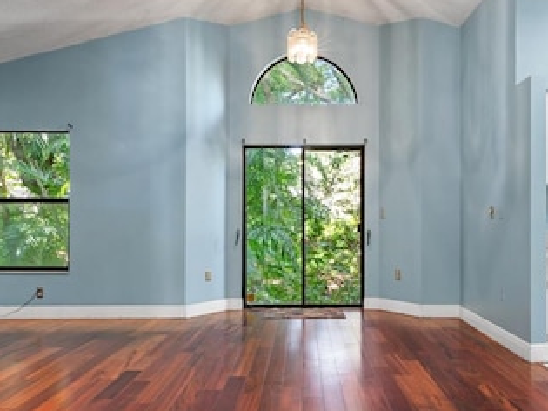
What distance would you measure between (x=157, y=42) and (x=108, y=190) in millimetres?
1612

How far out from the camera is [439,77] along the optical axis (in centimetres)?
563

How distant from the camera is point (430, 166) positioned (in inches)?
220

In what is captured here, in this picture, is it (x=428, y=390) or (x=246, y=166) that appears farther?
(x=246, y=166)

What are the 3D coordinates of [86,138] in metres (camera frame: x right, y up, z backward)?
(-1.93, 0.69, -5.71)

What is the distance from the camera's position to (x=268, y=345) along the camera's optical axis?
432 centimetres

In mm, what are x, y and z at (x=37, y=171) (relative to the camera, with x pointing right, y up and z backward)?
(-2468, 353, -5809)

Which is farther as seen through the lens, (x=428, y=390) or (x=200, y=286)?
(x=200, y=286)

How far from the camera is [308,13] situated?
608 centimetres

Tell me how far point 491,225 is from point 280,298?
2.53m

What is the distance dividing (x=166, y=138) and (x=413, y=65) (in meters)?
2.73

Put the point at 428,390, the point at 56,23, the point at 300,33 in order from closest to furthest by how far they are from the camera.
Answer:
the point at 428,390
the point at 300,33
the point at 56,23

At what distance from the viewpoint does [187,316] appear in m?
5.59

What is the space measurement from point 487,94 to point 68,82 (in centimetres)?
418

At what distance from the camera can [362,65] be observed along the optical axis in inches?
239

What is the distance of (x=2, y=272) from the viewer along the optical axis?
570 centimetres

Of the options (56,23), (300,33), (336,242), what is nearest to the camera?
(300,33)

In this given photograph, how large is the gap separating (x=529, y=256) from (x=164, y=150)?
143 inches

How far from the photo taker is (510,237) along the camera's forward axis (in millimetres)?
4166

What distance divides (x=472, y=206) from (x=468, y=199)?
13 cm

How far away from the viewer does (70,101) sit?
18.9 feet

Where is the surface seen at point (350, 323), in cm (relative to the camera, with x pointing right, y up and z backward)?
(76, -115, -522)

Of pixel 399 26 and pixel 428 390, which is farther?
pixel 399 26
